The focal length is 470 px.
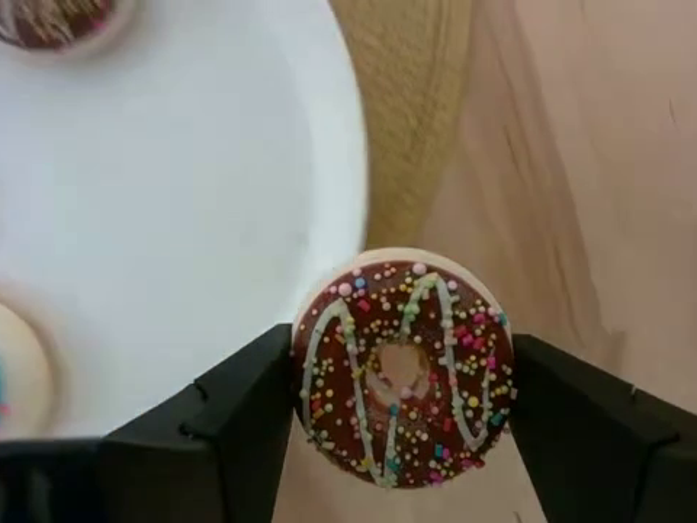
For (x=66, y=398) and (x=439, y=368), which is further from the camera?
(x=66, y=398)

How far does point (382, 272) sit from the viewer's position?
91mm

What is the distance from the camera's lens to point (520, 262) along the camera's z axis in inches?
5.68

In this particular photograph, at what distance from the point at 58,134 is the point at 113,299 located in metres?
0.047

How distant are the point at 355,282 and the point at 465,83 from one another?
8.2 centimetres

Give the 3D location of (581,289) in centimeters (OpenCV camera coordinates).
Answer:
(7.3, 0.9, 14.6)

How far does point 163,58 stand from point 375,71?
0.189 ft

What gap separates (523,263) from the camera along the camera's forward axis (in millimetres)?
144

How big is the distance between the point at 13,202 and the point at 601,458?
150 mm

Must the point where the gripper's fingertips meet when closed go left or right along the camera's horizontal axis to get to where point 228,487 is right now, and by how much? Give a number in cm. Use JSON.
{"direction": "left", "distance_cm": 2.9}

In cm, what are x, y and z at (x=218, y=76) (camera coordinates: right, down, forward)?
(-3.3, -4.7, 12.1)

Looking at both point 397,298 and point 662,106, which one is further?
point 662,106

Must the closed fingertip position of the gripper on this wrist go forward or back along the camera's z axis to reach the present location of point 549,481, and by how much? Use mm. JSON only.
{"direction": "back", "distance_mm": 28}

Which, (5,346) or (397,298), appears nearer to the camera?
(397,298)

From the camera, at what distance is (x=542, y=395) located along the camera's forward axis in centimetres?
8.3

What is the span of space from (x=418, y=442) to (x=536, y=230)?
3.26 inches

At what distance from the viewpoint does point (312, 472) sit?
0.480ft

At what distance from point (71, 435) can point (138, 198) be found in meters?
0.068

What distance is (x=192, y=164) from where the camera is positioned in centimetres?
12.5

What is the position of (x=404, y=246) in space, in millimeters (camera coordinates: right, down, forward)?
(17, -5, 142)

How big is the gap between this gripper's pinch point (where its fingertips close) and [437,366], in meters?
0.018

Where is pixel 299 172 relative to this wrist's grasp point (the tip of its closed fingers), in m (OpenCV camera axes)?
(-0.025, -0.043, 0.011)

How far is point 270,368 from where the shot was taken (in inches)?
3.21

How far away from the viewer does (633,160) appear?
0.143 meters

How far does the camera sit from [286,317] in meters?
0.130
